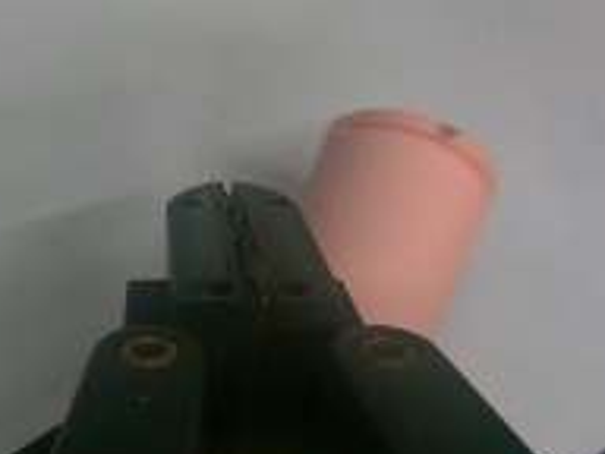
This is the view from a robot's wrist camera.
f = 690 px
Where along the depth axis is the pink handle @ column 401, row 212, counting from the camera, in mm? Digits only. 103
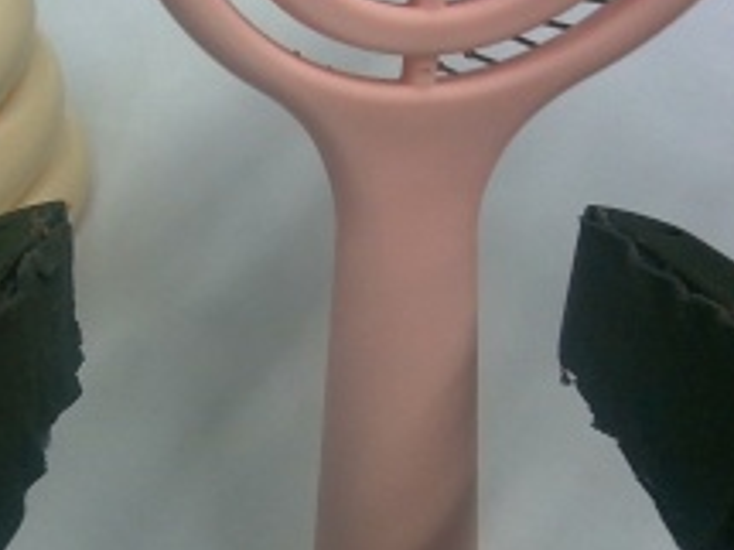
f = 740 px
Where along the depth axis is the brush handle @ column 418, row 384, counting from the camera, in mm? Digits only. 115
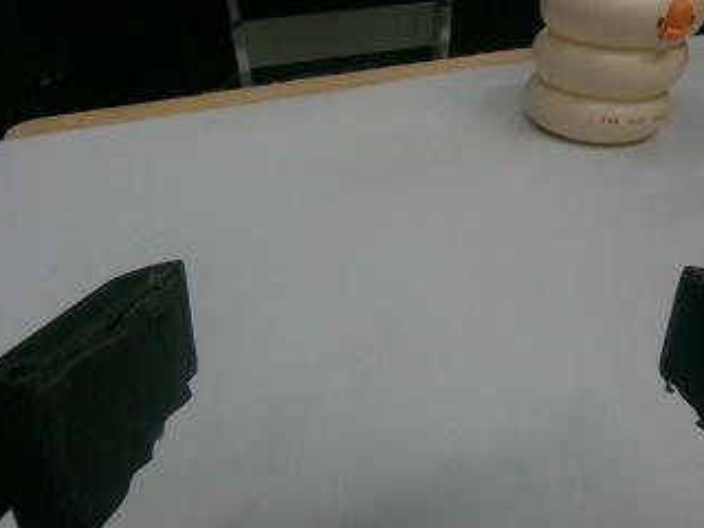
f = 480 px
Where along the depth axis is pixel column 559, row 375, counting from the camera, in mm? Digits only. 181
